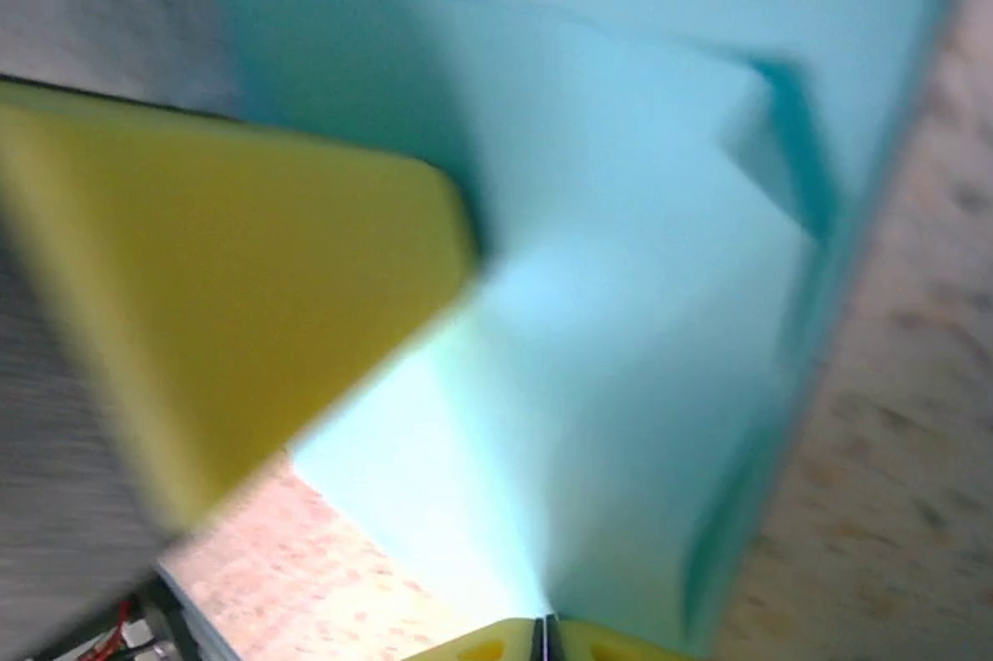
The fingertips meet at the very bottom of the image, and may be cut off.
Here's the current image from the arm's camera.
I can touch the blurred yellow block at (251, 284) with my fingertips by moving 2 cm left, 6 cm up and 2 cm back.
